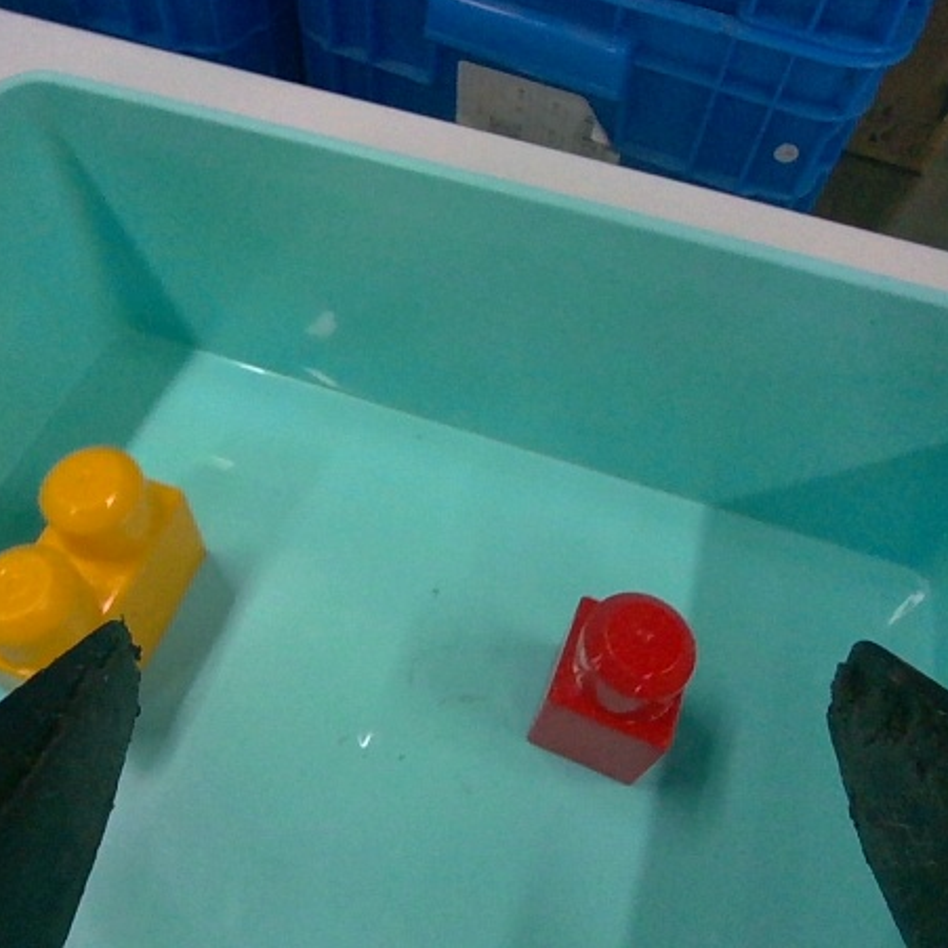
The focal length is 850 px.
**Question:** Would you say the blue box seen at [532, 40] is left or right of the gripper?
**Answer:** Right.

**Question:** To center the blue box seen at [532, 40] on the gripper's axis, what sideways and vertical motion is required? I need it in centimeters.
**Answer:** 4.6 centimeters right / 4.7 centimeters up.

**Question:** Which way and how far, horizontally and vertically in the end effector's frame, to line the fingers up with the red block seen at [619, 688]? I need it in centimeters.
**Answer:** 3.9 centimeters right / 6.9 centimeters down.

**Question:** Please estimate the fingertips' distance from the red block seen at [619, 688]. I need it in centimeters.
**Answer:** 10.2 centimeters.

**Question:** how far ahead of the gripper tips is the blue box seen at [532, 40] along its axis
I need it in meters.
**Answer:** 0.373 meters.

